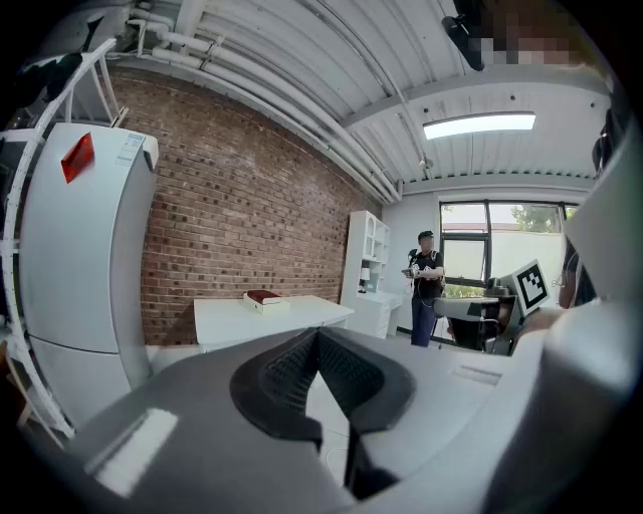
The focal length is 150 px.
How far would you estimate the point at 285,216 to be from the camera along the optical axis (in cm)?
148.8

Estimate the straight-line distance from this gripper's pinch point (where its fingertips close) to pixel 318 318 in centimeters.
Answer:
104.2

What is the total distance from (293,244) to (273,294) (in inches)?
24.40

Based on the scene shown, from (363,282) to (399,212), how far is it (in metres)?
1.820

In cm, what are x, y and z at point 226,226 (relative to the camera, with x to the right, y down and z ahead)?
(-73.0, -22.4, 109.5)

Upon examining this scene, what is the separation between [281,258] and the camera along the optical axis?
1484 mm

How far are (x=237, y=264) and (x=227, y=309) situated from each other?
0.398 meters

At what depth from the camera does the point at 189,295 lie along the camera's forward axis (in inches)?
35.84

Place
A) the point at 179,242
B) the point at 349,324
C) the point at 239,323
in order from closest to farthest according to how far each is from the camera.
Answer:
1. the point at 239,323
2. the point at 179,242
3. the point at 349,324

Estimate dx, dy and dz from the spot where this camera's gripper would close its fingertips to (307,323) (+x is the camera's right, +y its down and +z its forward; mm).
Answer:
(-76, 405, 837)

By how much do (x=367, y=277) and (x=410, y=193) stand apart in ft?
7.018

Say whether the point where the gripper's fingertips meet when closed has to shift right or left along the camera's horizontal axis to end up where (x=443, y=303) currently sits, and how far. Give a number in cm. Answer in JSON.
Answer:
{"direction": "right", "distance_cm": 22.5}

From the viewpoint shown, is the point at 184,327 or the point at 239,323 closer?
the point at 239,323

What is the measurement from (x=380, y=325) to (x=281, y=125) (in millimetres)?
2624

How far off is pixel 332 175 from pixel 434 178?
7.454ft

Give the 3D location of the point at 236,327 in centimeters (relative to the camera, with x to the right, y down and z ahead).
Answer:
(-43.7, 39.4, 71.1)

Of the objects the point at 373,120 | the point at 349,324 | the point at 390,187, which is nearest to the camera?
the point at 373,120

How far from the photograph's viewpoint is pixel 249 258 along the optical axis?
1.251 metres

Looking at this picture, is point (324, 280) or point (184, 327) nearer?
point (184, 327)

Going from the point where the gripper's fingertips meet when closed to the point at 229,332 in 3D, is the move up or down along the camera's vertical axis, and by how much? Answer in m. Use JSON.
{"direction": "down", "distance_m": 0.339}

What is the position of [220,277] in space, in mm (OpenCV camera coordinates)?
(-776, 185, 1081)

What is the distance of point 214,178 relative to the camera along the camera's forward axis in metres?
0.982

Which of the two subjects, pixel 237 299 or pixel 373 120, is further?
pixel 373 120

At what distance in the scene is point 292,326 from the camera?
2.850ft

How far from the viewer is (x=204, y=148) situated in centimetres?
88.2

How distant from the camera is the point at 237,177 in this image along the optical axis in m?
1.112

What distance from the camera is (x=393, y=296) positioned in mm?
2174
